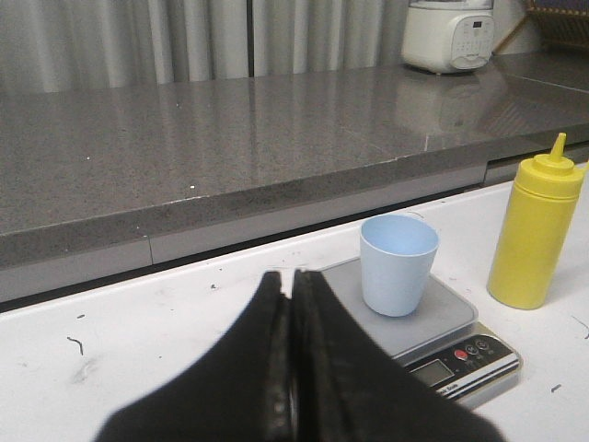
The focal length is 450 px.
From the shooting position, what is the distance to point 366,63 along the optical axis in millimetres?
1355

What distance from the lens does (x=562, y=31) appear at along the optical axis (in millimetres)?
1548

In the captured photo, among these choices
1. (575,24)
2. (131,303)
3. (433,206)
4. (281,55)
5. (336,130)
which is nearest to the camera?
(131,303)

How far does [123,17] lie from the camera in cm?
103.1

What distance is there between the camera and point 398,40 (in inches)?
54.39

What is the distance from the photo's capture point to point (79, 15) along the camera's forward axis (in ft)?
3.287

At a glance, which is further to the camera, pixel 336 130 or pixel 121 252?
pixel 336 130

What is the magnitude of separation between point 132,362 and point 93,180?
0.262 metres

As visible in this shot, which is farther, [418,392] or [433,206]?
[433,206]

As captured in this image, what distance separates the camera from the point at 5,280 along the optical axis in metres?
0.504

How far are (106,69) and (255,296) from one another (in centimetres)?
108.6

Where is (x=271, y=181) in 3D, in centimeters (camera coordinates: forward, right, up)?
(60.2, -3.1, 2.5)

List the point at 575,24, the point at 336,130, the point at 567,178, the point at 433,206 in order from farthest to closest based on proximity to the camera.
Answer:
the point at 575,24 → the point at 336,130 → the point at 433,206 → the point at 567,178

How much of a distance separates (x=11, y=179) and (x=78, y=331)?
0.247 metres

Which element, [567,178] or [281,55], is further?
[281,55]

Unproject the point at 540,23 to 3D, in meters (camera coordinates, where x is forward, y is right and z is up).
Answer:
(1.583, 0.853, 0.616)

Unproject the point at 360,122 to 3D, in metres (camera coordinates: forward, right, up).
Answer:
(0.852, 0.123, 0.148)

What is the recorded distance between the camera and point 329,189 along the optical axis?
0.649m

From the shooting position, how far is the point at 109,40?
101.9 cm

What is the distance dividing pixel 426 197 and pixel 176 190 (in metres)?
0.429

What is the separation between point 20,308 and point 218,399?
21.67 inches

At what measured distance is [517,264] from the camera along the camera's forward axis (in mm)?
501

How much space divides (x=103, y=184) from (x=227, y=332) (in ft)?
1.817
